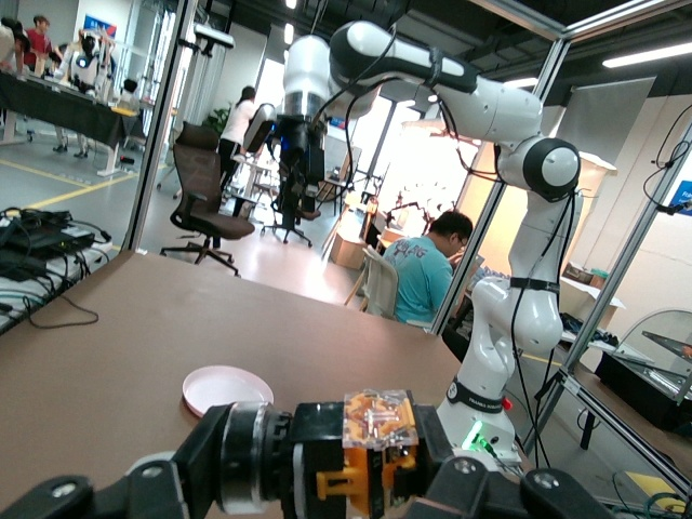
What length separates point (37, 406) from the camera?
0.676m

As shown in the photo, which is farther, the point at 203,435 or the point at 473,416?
the point at 473,416

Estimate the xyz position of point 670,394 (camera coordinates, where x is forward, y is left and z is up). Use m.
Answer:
(1.520, -1.177, -0.475)

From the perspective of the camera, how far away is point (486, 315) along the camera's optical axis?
0.954 m

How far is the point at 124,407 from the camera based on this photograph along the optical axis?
28.96 inches

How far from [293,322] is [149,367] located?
1.647 ft

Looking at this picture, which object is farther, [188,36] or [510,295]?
[188,36]

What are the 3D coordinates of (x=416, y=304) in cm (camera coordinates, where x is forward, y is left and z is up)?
(202.3, -32.4, -19.3)

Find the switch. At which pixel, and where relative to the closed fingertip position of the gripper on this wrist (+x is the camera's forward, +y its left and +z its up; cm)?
(378, 433), offset (-3.6, -1.9, 1.0)

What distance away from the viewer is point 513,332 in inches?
34.47

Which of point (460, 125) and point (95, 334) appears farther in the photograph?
point (95, 334)

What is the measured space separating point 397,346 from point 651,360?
119.2cm

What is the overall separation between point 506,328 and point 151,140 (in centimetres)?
110.4

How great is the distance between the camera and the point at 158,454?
66.4cm

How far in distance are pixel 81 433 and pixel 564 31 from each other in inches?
63.41

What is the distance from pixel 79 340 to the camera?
866mm

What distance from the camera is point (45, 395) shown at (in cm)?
70.0

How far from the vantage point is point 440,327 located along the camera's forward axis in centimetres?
164.7
